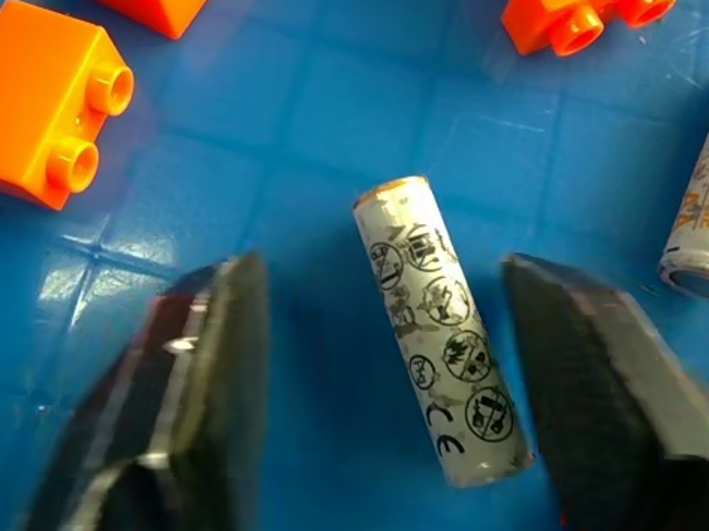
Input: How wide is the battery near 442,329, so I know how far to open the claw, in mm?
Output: 13 mm.
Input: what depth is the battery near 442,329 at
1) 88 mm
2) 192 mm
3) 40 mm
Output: 1
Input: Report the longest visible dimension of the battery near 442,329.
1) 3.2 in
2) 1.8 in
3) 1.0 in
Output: 2
